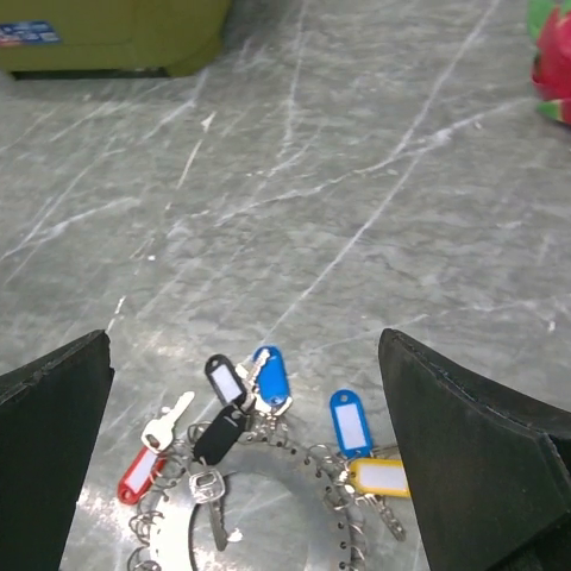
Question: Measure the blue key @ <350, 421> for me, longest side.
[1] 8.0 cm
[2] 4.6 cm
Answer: [2]

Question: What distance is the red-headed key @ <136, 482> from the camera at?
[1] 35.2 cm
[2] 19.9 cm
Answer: [1]

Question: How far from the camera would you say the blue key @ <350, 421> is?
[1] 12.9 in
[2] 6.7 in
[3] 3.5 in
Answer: [1]

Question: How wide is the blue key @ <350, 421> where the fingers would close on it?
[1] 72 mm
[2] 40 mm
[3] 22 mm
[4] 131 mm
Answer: [3]

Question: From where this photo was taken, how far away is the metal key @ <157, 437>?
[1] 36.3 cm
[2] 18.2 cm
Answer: [1]

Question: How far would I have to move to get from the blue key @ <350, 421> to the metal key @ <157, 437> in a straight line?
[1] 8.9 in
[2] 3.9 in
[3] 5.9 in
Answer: [3]

